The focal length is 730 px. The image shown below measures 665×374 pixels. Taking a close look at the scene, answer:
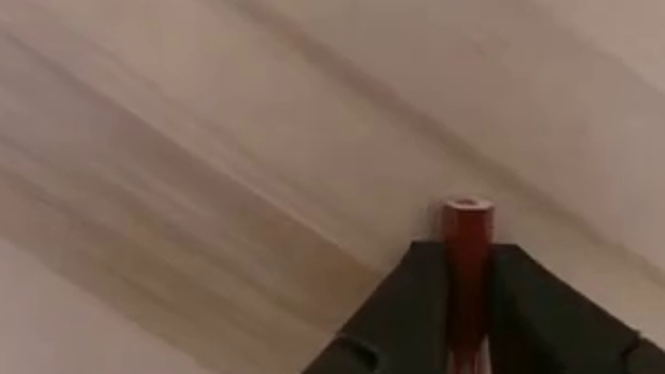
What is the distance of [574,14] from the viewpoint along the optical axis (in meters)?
0.082

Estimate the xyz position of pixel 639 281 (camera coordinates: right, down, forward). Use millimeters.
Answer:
(39, 12, 90)

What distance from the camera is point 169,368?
9.8cm

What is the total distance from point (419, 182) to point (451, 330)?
20mm

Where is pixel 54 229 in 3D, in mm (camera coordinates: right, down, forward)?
(-34, 5, 94)

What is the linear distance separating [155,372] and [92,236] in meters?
0.020

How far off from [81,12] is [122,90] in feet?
0.033

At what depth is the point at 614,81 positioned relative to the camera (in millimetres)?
84

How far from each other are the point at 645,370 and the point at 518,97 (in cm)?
3.5

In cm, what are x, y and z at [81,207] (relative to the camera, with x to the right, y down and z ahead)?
(-3.1, 0.2, 9.3)

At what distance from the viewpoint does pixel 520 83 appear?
85 mm

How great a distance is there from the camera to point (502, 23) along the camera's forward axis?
8.3cm

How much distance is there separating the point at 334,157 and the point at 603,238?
3.5 centimetres

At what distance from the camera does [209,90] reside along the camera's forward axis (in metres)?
0.088

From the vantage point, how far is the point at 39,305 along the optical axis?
9.7cm

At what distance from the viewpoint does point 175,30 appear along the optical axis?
87 millimetres

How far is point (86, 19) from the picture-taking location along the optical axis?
0.286ft

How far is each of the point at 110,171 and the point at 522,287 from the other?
0.171ft
